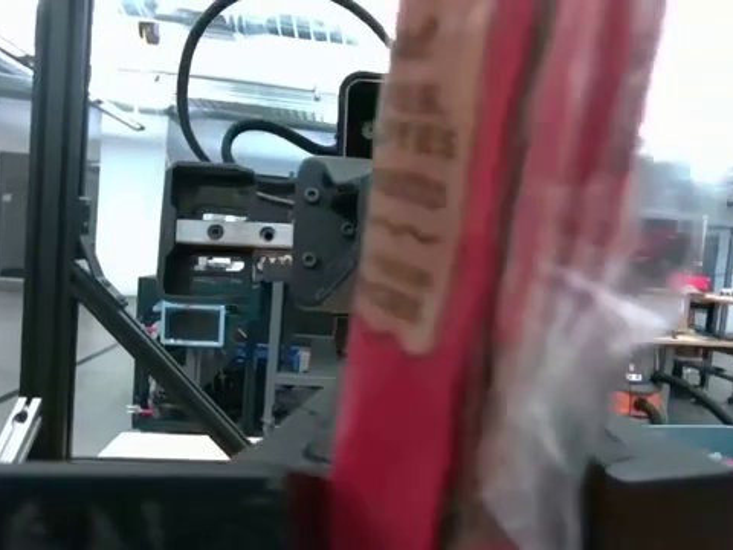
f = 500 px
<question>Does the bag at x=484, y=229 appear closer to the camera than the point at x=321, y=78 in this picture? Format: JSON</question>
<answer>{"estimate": true}</answer>
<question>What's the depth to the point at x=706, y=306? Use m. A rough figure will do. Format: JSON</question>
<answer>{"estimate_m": 3.3}</answer>
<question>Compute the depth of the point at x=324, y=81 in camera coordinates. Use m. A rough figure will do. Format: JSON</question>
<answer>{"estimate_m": 3.7}</answer>
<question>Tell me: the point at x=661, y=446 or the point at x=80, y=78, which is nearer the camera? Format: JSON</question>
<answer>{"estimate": "point at x=661, y=446"}</answer>
